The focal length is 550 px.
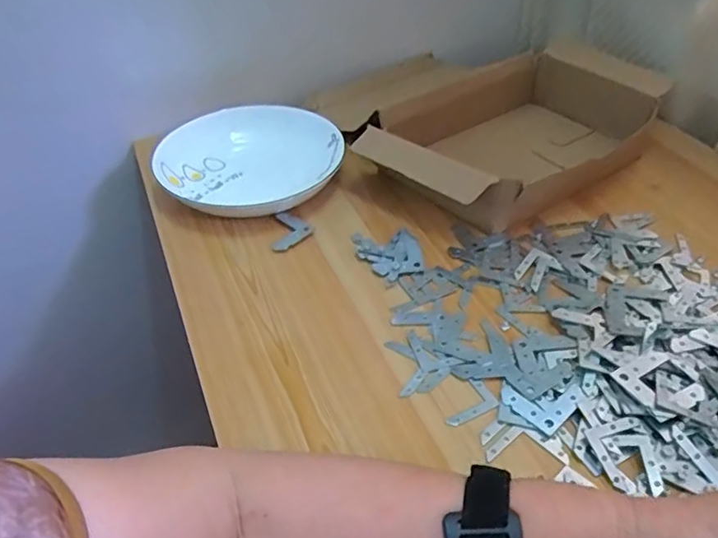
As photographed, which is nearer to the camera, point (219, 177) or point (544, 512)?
point (544, 512)

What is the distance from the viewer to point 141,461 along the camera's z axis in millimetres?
261

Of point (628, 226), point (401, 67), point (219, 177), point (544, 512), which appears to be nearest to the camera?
point (544, 512)

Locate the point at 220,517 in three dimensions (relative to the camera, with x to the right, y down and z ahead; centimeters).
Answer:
(-6.5, 11.7, 24.5)

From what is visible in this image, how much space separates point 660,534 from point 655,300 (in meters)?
0.277

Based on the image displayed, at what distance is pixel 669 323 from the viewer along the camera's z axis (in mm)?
438

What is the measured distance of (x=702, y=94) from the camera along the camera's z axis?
672 mm

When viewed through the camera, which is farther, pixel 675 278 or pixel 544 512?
pixel 675 278

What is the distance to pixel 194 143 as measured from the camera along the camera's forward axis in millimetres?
667

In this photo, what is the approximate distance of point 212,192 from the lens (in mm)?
631

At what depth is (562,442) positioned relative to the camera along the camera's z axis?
36.5 cm

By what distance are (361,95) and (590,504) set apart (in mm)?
684

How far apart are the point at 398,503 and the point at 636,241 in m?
0.389

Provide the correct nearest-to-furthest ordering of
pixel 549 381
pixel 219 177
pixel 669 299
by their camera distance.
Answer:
pixel 549 381 → pixel 669 299 → pixel 219 177

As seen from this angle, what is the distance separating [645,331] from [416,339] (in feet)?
0.575

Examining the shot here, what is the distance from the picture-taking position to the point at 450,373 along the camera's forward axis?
1.342ft

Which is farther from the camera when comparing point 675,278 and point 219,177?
point 219,177

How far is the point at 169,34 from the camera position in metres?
0.545

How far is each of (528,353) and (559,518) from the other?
18.8 cm

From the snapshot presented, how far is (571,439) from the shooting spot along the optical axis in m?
0.366

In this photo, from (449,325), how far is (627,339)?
132 millimetres

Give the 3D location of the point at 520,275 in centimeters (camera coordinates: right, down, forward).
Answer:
(14.3, 0.8, 49.7)

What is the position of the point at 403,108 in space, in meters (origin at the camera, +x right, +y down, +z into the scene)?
(0.048, -0.176, 0.639)
